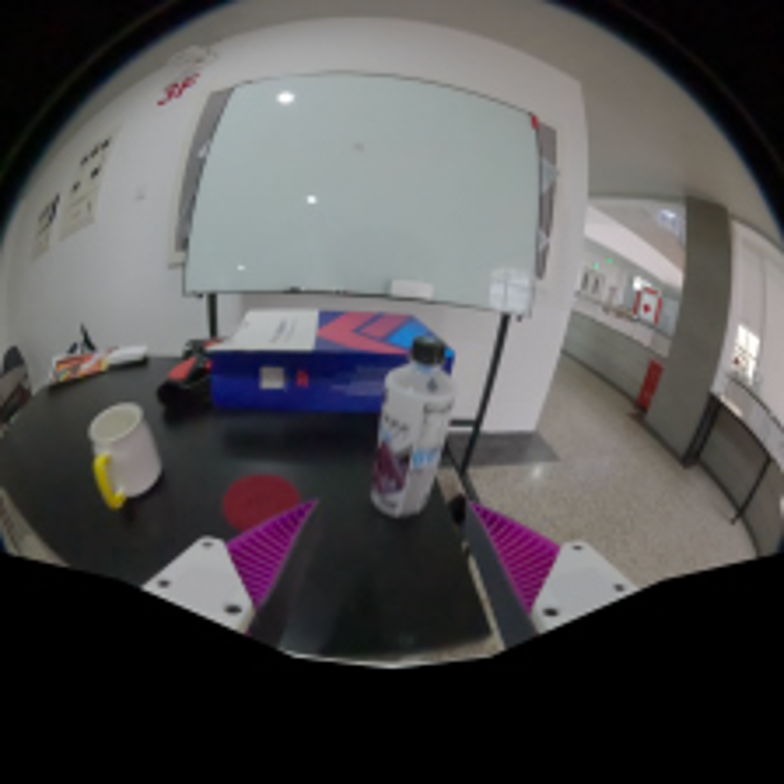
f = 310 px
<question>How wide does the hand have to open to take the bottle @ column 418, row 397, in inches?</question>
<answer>2.3 inches</answer>
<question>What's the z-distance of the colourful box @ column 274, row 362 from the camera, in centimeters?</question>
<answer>45.9 centimeters</answer>
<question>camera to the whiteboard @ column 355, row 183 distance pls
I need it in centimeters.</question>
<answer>78.8 centimeters</answer>
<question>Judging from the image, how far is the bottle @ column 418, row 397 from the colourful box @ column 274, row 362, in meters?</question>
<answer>0.294 meters</answer>
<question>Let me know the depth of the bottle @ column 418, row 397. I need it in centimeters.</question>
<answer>25.6 centimeters</answer>
